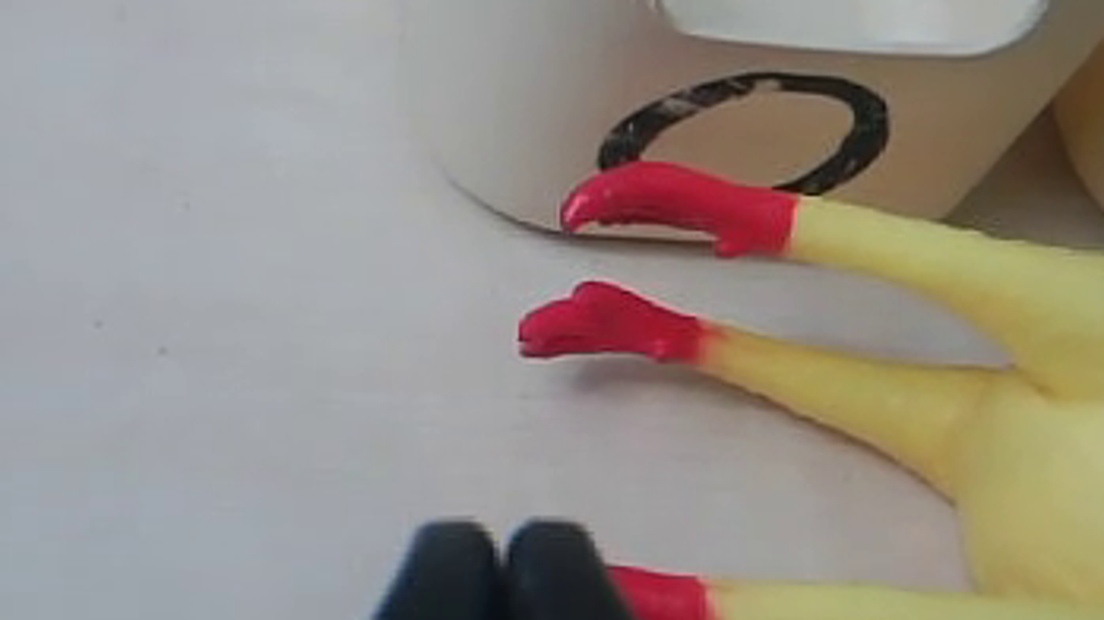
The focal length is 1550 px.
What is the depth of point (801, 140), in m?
0.355
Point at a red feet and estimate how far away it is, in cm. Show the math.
Pixel: (741, 216)
Endpoints: (578, 190), (787, 225)
Size in the image = √((787 − 578)² + (225 − 190)²) = 212 px
Actual size ≈ 4.4 cm
Depth = focal length × actual size / size in the image = 1550 × 4.4 / 212 = 32.2 cm
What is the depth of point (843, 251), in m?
0.312
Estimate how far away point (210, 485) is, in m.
0.346
